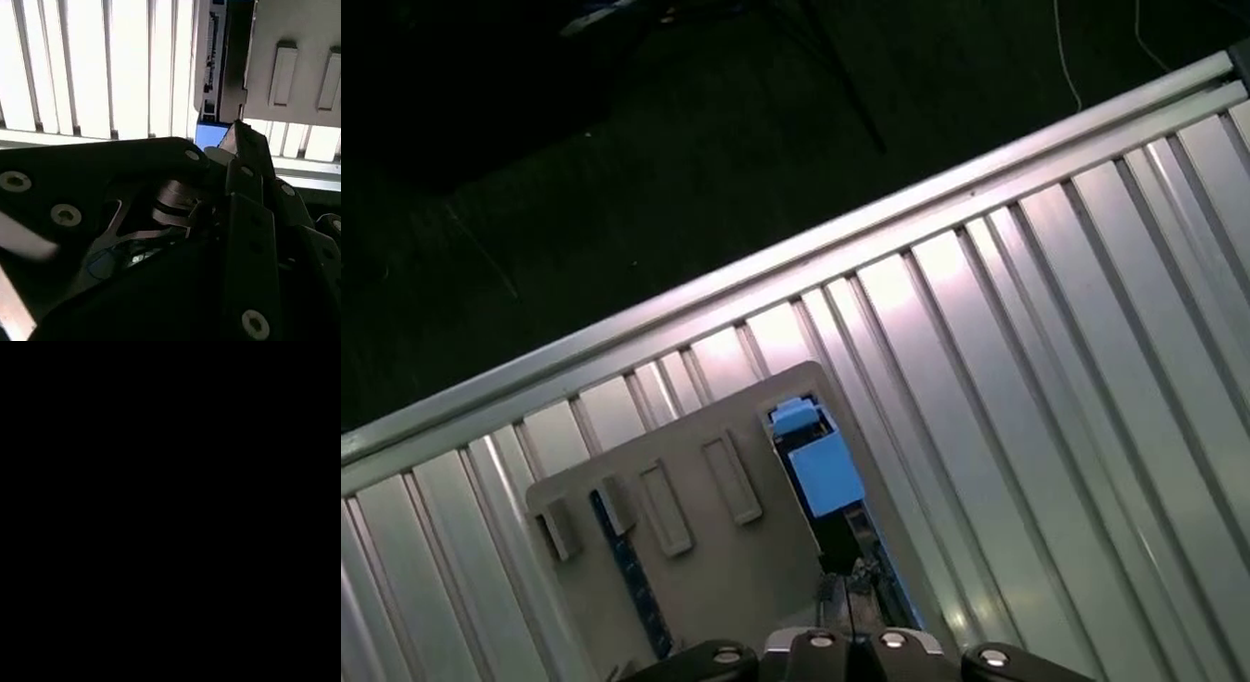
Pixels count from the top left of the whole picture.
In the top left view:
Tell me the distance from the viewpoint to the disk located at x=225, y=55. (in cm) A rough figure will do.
19 centimeters.
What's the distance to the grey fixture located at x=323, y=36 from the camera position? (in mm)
301 millimeters.
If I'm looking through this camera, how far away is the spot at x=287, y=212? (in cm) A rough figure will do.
11 centimeters.
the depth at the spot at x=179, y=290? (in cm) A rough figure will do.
7 centimeters.
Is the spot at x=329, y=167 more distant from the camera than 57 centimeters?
Nope.
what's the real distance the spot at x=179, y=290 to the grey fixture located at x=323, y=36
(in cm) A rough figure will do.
30 centimeters.
